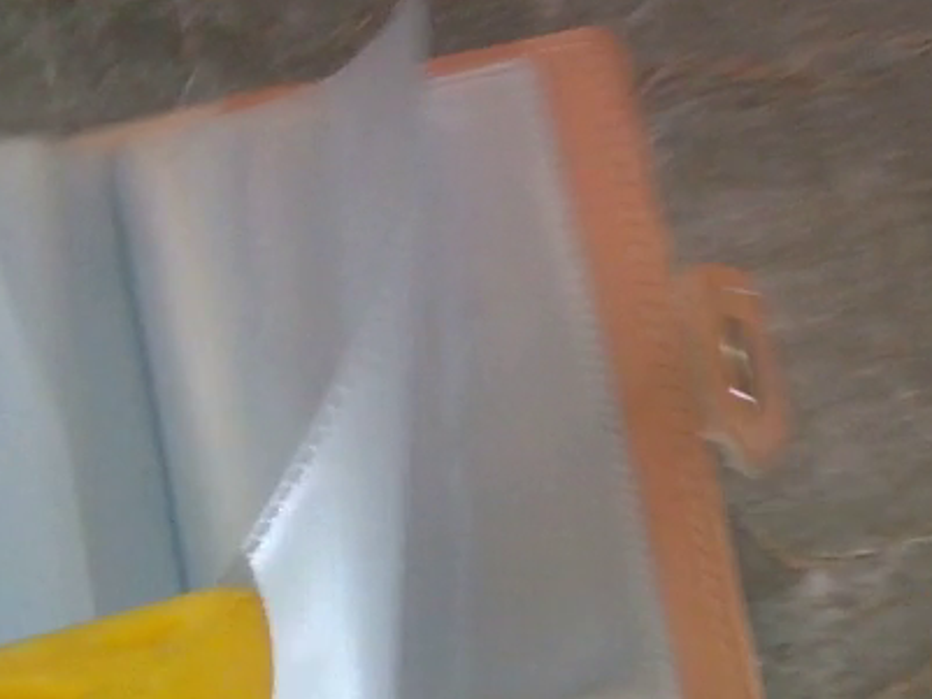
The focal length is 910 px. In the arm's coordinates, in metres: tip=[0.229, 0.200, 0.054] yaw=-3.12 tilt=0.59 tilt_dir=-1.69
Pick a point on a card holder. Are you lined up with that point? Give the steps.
Card holder: pixel (642, 442)
Where the gripper would land: (581, 567)
Offset right in the image: about 0.009 m
Offset up in the image: about 0.018 m
Image right, in the arm's axes = (cos(yaw), sin(yaw)) = (cos(-3.12), sin(-3.12)) = (-1.000, -0.022)
Image up, in the arm's axes = (-sin(yaw), cos(yaw)) = (0.022, -1.000)
Move = offset right * image right + offset up * image up = 0.009 * (-1.000, -0.022) + 0.018 * (0.022, -1.000) = (-0.009, -0.018) m
Goal = tip + move = (0.229, 0.200) + (-0.009, -0.018) = (0.220, 0.182) m
Length of the move = sqrt((-0.009)^2 + (-0.018)^2) = 0.02012 m
Lined up (within 0.02 m)? 0.02012 >= 0.02, so no
